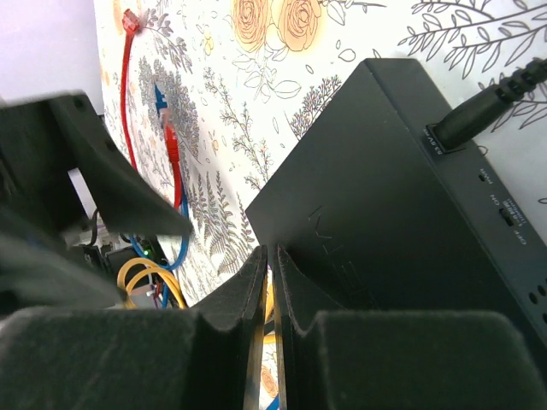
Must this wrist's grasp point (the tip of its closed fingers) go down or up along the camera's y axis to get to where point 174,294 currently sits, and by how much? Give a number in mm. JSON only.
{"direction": "down", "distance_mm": 89}

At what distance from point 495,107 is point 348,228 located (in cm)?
5.3

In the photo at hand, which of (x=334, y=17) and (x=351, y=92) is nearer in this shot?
(x=351, y=92)

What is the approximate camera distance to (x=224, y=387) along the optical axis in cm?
4.3

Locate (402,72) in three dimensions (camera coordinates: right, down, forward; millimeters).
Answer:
(37, -39, 96)

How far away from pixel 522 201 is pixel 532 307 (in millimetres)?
30

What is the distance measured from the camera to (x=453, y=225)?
8.3 cm

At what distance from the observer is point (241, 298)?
0.280ft

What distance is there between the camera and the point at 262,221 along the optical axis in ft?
0.52

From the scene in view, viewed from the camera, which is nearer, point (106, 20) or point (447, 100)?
point (447, 100)

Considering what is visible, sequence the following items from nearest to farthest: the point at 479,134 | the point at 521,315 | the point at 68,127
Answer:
the point at 521,315, the point at 479,134, the point at 68,127

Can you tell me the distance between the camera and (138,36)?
0.32m

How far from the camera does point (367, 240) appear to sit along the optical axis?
0.350 ft

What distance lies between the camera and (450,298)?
8.8 cm

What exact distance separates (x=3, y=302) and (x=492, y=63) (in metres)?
0.24

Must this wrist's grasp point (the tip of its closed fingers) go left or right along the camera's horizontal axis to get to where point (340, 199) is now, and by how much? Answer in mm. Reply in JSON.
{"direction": "right", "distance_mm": 24}

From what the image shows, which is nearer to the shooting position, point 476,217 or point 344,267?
point 476,217

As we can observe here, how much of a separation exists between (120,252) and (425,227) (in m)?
0.46

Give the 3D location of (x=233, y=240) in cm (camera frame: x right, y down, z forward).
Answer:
(-3.0, 2.4, 25.2)

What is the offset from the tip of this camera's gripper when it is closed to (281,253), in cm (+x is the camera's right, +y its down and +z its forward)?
(0.4, -0.2, -2.0)

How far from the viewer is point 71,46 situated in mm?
485

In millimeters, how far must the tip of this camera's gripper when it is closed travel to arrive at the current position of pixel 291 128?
61

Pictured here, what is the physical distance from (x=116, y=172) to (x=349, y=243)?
163 millimetres

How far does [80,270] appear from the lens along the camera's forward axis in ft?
0.53

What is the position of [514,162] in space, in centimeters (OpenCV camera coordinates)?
(6.5, -1.3, 9.0)

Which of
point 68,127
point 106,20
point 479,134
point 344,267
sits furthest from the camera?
point 106,20

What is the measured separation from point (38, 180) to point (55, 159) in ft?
0.06
